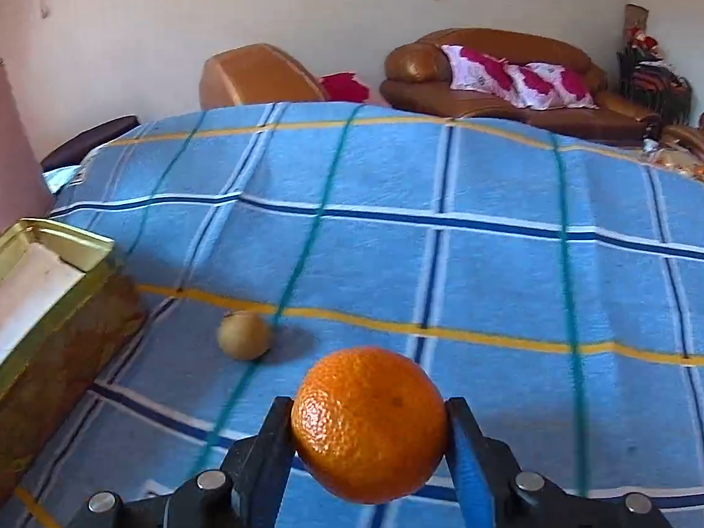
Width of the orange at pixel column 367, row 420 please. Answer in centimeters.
4 centimeters

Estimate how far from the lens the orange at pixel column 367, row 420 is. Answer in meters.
0.09 meters

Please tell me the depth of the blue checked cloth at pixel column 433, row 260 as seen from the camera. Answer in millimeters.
216 millimeters

